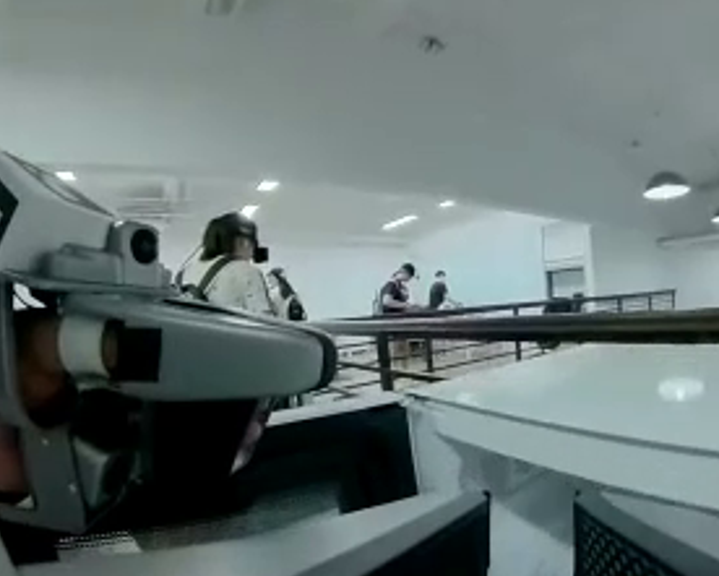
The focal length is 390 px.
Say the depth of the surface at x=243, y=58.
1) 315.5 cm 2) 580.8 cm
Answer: 1)
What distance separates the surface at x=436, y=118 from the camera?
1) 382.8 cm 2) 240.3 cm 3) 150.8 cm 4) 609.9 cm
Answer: 1)
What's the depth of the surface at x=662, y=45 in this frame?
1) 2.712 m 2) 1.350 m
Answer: 1)
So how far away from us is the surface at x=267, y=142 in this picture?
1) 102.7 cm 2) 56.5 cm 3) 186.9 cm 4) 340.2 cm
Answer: 4)
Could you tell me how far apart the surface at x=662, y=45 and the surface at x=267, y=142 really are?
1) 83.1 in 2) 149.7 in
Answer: 2)
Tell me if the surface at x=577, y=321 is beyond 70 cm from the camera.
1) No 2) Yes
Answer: 2)
